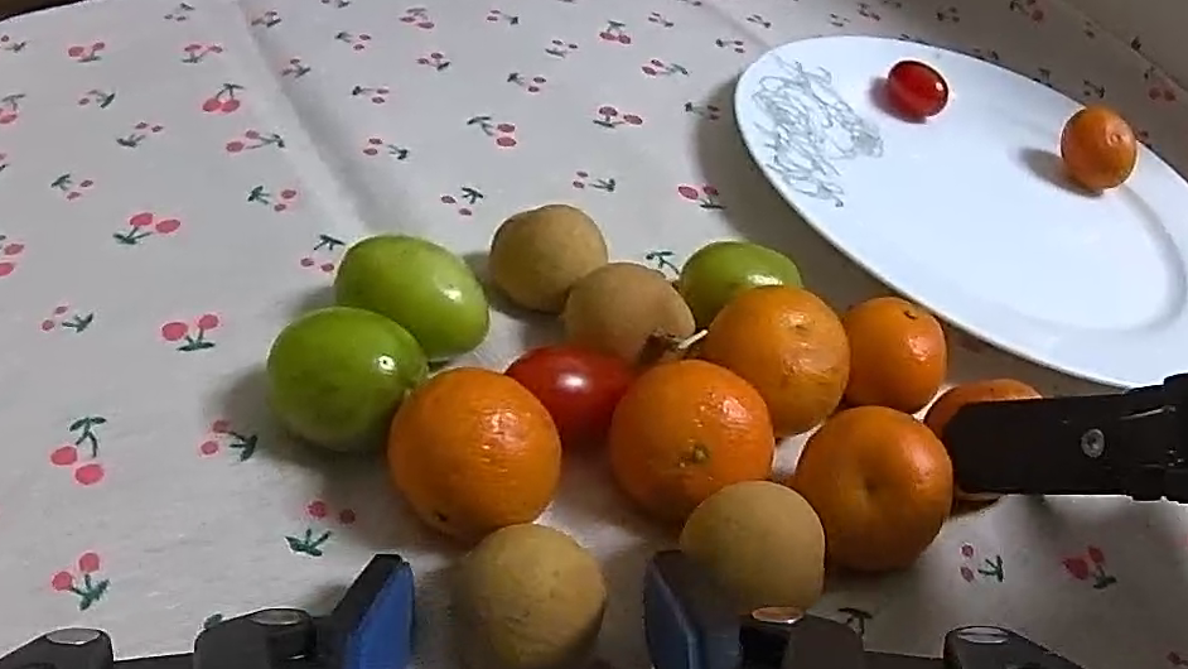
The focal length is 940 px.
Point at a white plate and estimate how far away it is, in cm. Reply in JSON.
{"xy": [1120, 289], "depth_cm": 26.9}
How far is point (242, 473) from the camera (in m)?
0.18
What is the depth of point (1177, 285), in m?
0.27
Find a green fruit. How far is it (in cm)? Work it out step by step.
Position in the image: (343, 369)
Opposite edges: (299, 435), (377, 314)
Size in pixels = sqrt((377 - 299)^2 + (435 - 314)^2) = 144 px
Real size: about 2.8 cm
Depth = focal length * real size / size in pixels = 940 * 2.8 / 144 = 18.3 cm
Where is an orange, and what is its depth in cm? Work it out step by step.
Position in the image: (476, 455)
Opposite edges: (413, 391), (536, 515)
Size in pixels = sqrt((536 - 413)^2 + (515 - 391)^2) = 175 px
Real size: about 3.1 cm
Depth = focal length * real size / size in pixels = 940 * 3.1 / 175 = 16.7 cm
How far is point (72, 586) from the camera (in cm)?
15.9
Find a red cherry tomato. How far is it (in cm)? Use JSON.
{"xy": [582, 385], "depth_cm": 19.0}
